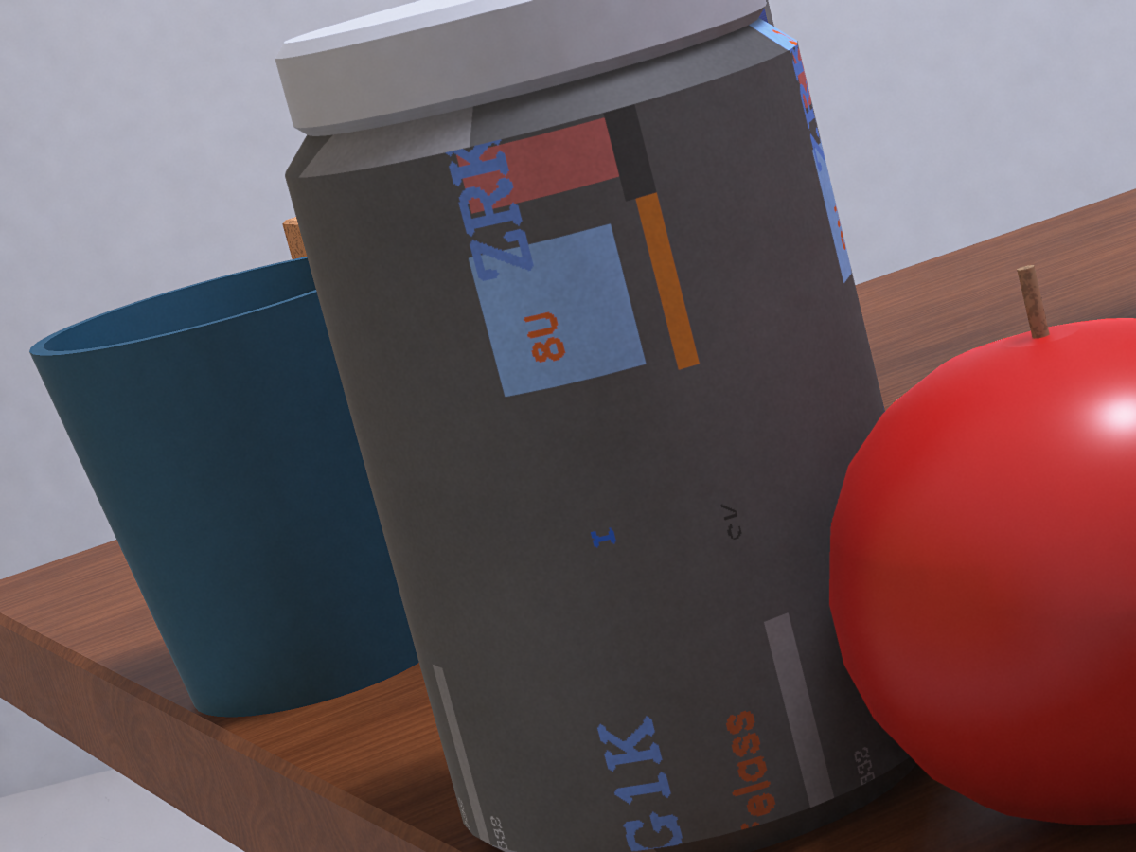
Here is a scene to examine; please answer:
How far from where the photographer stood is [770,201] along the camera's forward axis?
0.410 meters

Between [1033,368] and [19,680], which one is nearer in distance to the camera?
[1033,368]

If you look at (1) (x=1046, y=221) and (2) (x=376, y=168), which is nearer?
(2) (x=376, y=168)

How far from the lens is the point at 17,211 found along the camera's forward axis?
278.9cm

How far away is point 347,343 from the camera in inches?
16.71

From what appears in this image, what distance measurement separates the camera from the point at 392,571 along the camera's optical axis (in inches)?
22.48

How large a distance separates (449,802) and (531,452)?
0.101 m

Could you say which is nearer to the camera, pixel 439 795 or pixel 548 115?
pixel 548 115

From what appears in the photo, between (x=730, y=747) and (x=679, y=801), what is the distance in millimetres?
11

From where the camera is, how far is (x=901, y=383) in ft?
2.395

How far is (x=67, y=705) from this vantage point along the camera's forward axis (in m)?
0.688

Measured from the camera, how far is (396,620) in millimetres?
573

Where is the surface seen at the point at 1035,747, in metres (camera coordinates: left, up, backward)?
(-0.063, -0.043, -0.370)

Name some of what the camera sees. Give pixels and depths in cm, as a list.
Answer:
- jar [600, 405]: 40.3 cm

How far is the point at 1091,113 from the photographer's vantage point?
9.154ft

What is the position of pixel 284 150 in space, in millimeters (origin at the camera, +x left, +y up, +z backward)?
(288, 279, -2782)

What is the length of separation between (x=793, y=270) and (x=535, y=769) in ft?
0.283

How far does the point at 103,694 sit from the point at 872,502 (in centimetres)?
31.0
